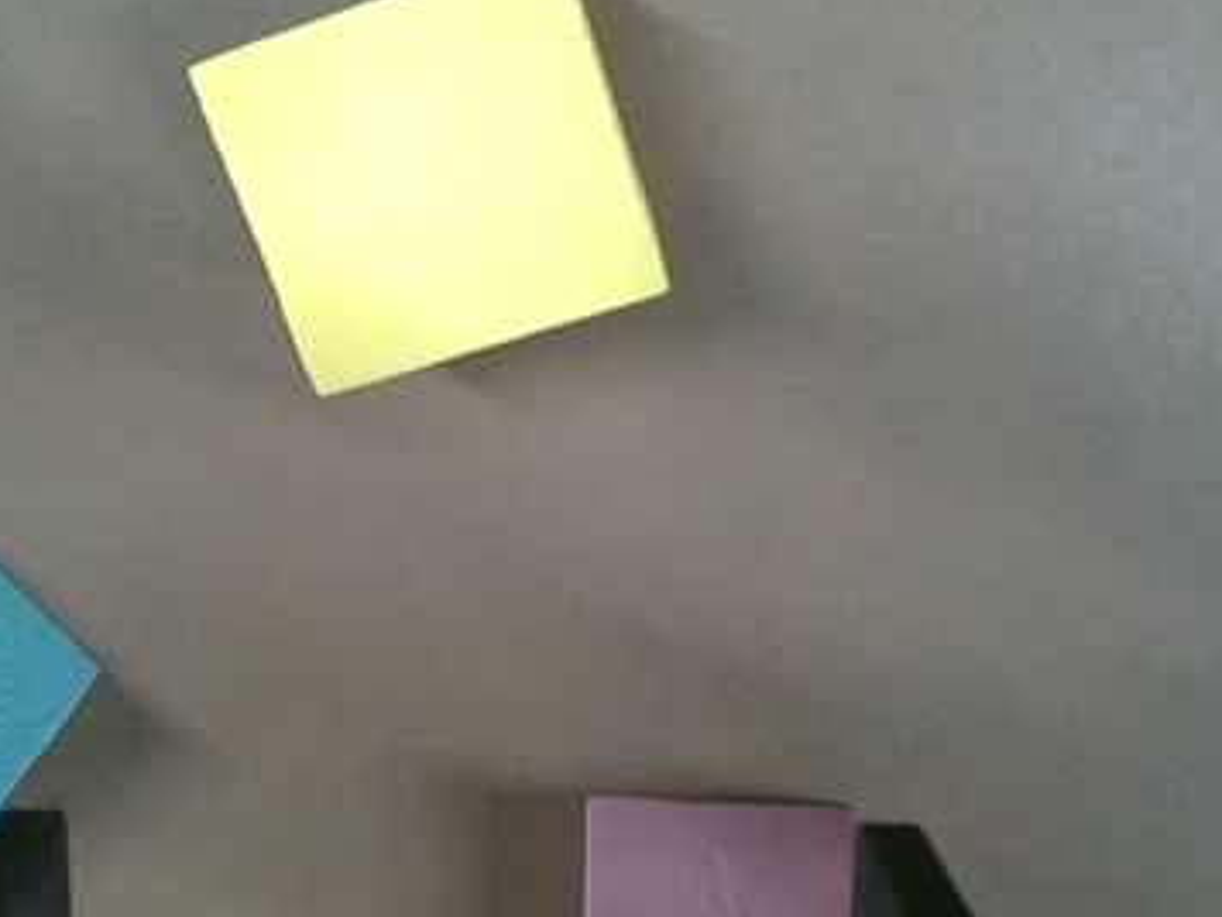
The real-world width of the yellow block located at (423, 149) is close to 2.5 inches.
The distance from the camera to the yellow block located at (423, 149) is 8.6 inches.
